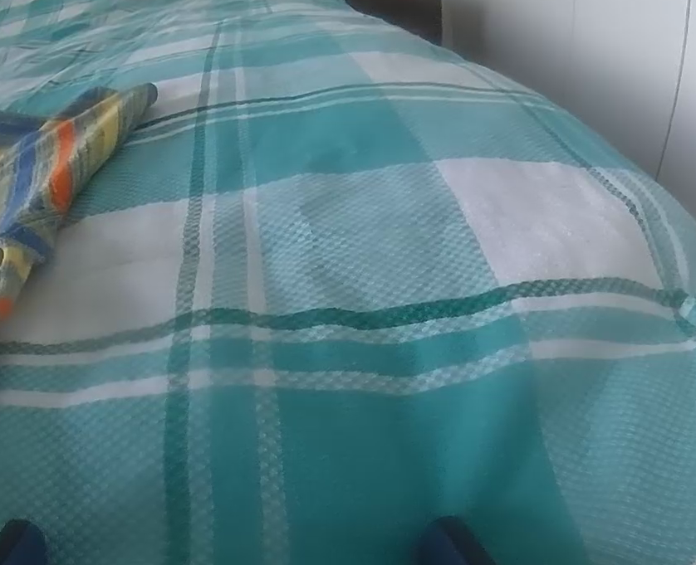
Work out which of the spot at pixel (185, 460) and the spot at pixel (527, 37) is closer to the camera.
the spot at pixel (185, 460)
Does the spot at pixel (201, 291) lie beyond 3 in of the camera? (yes/no)
yes
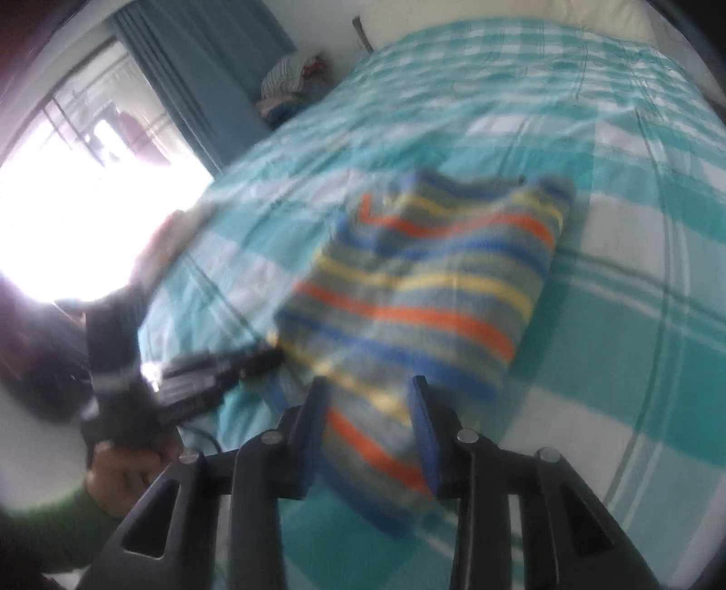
Work out which of the spot at pixel (150, 317) and the spot at pixel (450, 304) is closer to the camera.
the spot at pixel (450, 304)
Does the spot at pixel (355, 410) lie beyond 9 in of the camera? (yes/no)
no
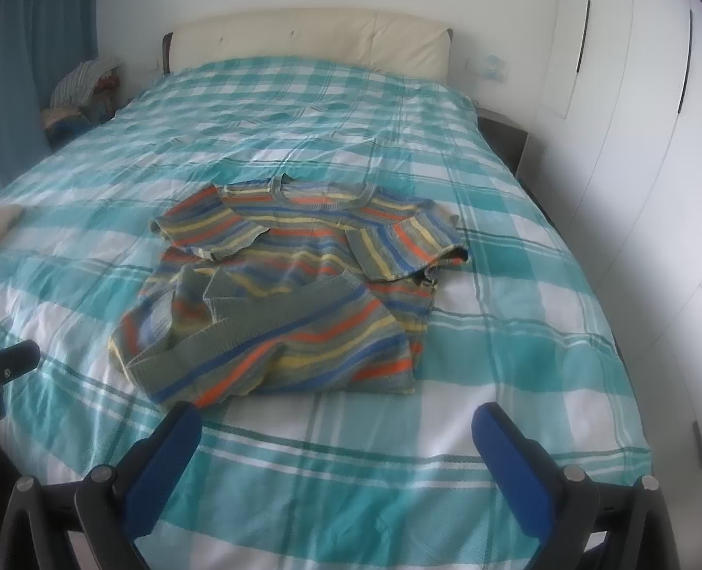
Work out which of the spot at pixel (229, 146) and the spot at pixel (353, 199) is closer to the camera.
the spot at pixel (353, 199)
Does the spot at pixel (445, 153) lie beyond 20 in of the camera? (yes/no)
yes
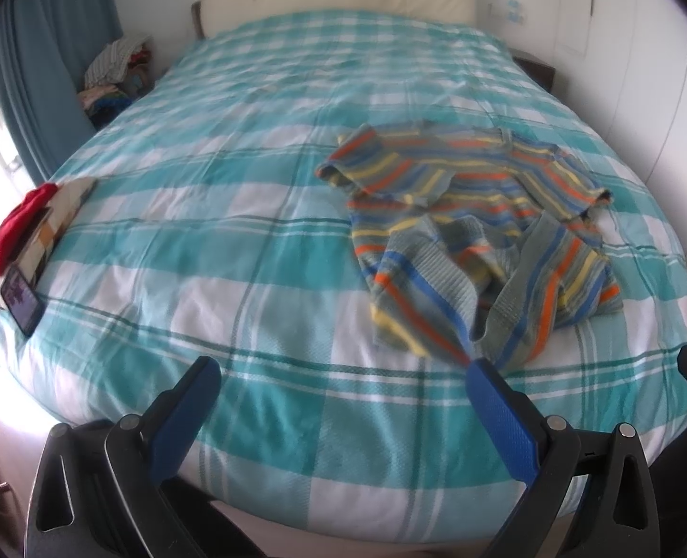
Work out which of the spot at pixel (282, 500) and the spot at pixel (540, 149) is closer to the camera.
the spot at pixel (282, 500)
Does the spot at pixel (565, 325) lie beyond 6 in of the camera? (yes/no)
yes
